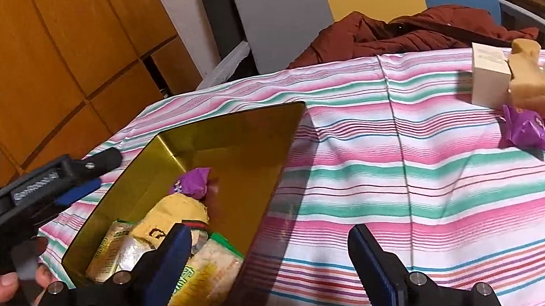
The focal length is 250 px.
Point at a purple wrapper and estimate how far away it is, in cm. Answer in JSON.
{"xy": [192, 183], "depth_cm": 28.2}
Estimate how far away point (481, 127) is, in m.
0.197
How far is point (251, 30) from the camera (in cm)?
95.7
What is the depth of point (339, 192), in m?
0.222
